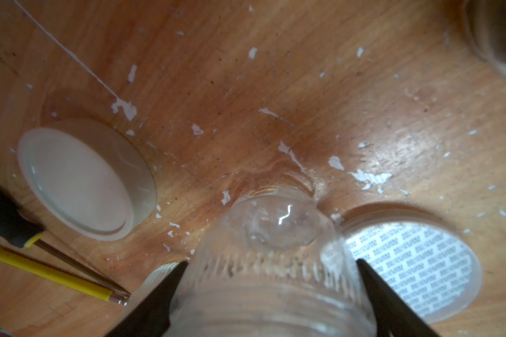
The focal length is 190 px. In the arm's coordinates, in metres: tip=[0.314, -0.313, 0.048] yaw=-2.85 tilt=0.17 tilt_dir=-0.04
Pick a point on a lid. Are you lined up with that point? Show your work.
Lid: at (428, 266)
Spot straight below the gripper: (278, 223)
Error right in the picture ≈ 0.089 m
Error up in the picture ≈ -0.012 m
Picture right, in the arm's axes = (cos(yaw), sin(yaw)) = (cos(-2.85), sin(-2.85)) = (-0.958, -0.287)
Picture up, in the arm's axes = (-sin(yaw), cos(yaw)) = (0.287, -0.958)
Move = error right × picture right + error up × picture up = 0.089 × (-0.958, -0.287) + (-0.012) × (0.287, -0.958) = (-0.089, -0.014) m
Goal = tip + move = (0.314, -0.313) + (-0.089, -0.014) = (0.225, -0.327) m
Distance to move = √((-0.089)² + (-0.014)²) = 0.090 m
Lined up (within 0.02 m)? 0.090 ≥ 0.02, so no
